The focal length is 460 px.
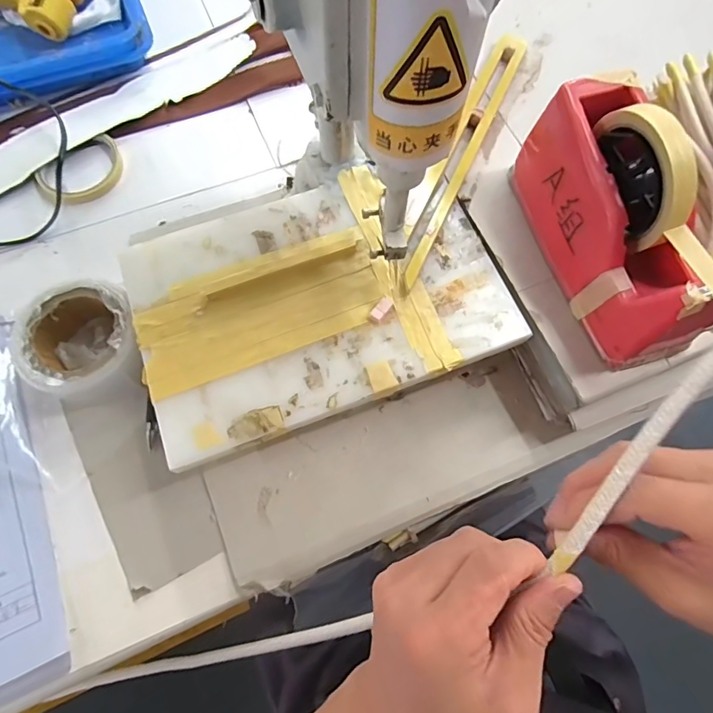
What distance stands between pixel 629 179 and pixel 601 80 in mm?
78

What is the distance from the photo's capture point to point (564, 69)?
1.499 feet

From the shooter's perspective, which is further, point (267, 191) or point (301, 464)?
point (267, 191)

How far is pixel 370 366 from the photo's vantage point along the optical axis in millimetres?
362

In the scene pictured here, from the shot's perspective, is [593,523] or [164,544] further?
[164,544]

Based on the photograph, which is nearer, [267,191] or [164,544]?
[164,544]

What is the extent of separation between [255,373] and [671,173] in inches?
12.32

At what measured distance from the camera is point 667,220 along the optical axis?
30.1 cm

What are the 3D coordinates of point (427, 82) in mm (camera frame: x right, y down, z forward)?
(32, -121, 202)

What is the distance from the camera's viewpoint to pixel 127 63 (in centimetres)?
52.0

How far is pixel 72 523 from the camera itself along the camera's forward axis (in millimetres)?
373

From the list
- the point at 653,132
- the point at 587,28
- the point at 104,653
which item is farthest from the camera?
the point at 587,28

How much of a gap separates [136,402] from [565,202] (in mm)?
390

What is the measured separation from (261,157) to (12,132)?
10.58 inches

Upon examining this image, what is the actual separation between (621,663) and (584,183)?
1.597ft

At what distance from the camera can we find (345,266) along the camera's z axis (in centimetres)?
38.6

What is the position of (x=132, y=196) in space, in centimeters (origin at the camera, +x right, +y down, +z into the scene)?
(-23.7, -17.0, 48.3)

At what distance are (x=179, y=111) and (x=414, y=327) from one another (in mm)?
377

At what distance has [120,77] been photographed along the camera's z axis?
1.721 ft

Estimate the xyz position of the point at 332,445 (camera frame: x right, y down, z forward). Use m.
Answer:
(-0.021, 0.078, 0.400)

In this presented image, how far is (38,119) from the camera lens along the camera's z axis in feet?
1.651

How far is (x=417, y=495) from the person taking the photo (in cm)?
39.0

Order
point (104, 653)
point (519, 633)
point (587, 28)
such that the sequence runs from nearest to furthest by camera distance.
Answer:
point (519, 633) → point (104, 653) → point (587, 28)
